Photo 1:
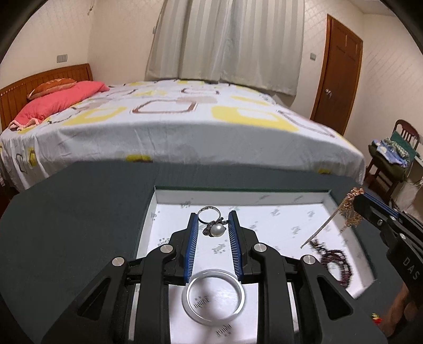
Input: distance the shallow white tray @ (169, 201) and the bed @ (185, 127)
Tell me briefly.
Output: Straight line: 209 millimetres.
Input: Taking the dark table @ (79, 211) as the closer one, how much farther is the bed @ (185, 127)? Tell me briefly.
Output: Looks like 168 millimetres.
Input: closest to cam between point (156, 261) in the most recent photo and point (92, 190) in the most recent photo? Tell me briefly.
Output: It's point (156, 261) in the most recent photo.
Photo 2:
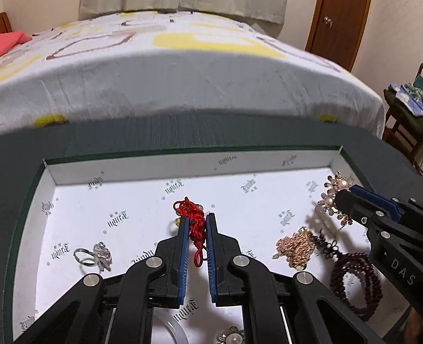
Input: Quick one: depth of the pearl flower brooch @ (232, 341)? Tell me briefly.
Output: I'd estimate 99 millimetres.
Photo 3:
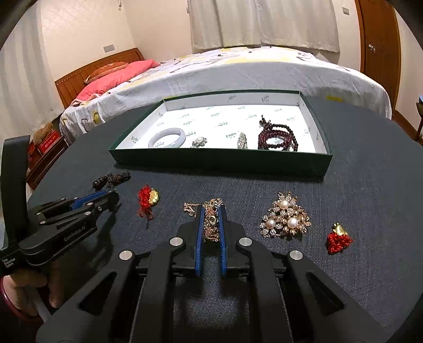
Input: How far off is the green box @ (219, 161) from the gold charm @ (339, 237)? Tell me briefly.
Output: Around 151 millimetres, point to point.
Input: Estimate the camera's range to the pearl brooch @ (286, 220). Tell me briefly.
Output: It's roughly 127 millimetres from the lens.
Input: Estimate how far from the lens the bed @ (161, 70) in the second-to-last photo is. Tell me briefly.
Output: Its depth is about 289 millimetres.
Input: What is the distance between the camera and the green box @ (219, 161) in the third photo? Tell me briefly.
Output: Its depth is about 189 millimetres.
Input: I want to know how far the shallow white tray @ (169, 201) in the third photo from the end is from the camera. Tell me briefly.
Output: Close to 246 millimetres.
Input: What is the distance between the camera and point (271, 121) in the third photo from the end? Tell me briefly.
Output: Maybe 447 millimetres.
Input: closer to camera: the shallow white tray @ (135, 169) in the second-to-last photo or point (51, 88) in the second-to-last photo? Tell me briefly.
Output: I'd say the shallow white tray @ (135, 169) in the second-to-last photo.
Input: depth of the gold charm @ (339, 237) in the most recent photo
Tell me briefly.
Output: 100 millimetres.
